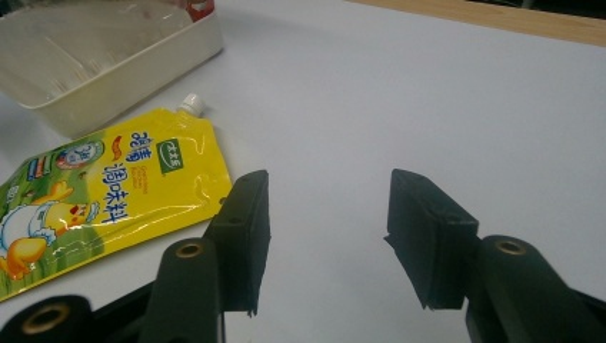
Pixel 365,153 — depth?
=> From the viewpoint of this photo, pixel 365,153 is 10.1 inches away.
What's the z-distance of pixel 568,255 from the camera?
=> The distance between the camera and pixel 568,255 comes out to 7.3 inches.
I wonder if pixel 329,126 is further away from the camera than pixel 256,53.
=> No.
